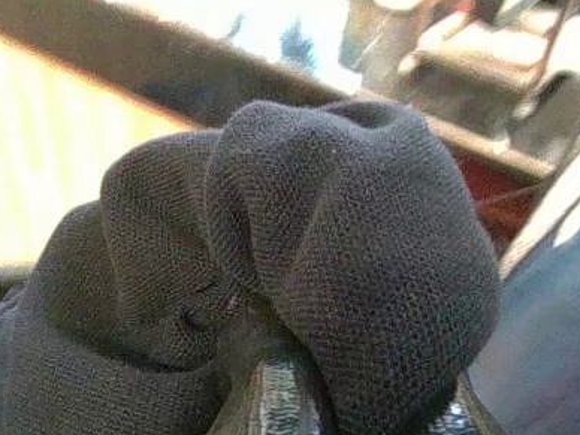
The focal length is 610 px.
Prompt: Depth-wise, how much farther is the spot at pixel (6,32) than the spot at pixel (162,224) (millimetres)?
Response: by 606mm

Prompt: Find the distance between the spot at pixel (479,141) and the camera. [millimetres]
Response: 437mm from the camera.

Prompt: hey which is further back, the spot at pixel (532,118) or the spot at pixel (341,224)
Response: The spot at pixel (532,118) is further away.

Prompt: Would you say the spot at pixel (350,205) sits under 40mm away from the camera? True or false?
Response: False.

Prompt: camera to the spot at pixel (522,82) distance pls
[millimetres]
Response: It's about 467mm away.

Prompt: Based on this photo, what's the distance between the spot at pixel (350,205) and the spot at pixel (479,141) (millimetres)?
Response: I get 389mm.

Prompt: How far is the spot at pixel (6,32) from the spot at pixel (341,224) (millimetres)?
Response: That's roughly 751mm.

